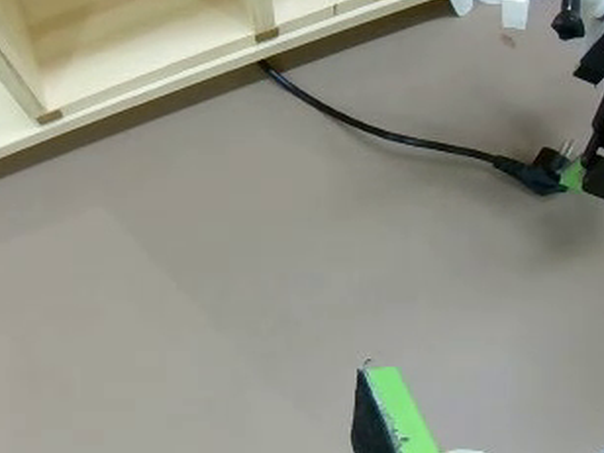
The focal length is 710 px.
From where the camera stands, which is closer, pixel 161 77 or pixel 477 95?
pixel 161 77

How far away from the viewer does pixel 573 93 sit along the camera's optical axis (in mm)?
609

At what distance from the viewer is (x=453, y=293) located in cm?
55.3

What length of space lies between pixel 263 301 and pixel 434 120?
8.37 inches

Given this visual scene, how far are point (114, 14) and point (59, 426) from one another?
0.347 metres

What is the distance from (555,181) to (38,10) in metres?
0.466

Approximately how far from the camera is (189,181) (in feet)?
1.944

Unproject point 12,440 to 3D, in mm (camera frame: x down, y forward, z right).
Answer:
(176, 523, -228)

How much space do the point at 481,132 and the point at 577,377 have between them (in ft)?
0.721

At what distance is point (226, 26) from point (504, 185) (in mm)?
266

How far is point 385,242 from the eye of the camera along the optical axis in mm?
569

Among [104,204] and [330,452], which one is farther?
[104,204]

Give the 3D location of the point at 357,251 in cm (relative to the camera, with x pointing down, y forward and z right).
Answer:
(2.0, 56.7, 4.5)

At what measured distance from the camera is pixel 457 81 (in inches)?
24.24

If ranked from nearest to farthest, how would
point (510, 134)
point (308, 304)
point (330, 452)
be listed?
point (330, 452) → point (308, 304) → point (510, 134)

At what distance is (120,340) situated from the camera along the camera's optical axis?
55.0 cm

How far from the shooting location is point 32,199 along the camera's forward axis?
593 mm

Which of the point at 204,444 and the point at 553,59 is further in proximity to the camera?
the point at 553,59

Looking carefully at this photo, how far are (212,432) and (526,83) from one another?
15.76 inches

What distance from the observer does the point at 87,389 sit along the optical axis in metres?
0.537

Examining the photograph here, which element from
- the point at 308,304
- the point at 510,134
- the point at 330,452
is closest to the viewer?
the point at 330,452

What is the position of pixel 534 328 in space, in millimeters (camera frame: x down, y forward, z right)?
(81, 541, 185)

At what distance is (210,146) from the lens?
603 millimetres
